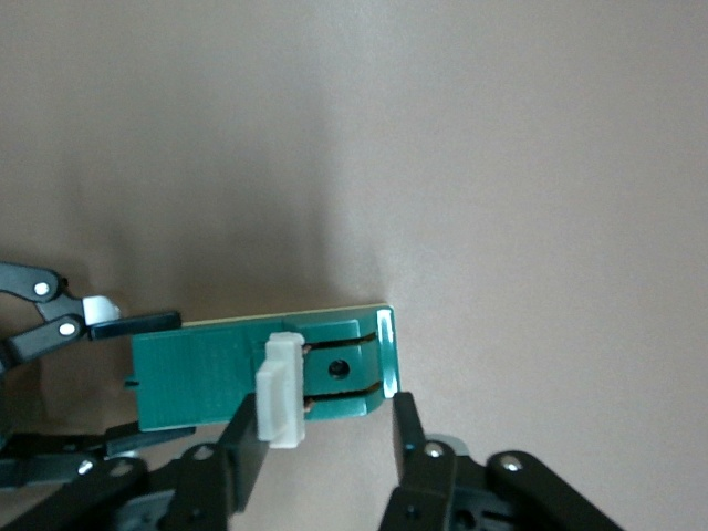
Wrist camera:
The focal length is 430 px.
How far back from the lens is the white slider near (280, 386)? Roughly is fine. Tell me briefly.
150 millimeters.
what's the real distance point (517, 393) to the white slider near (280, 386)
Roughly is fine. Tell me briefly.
About 143 millimeters apart.
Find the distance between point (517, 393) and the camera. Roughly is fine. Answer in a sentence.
I'd say 232 millimeters.
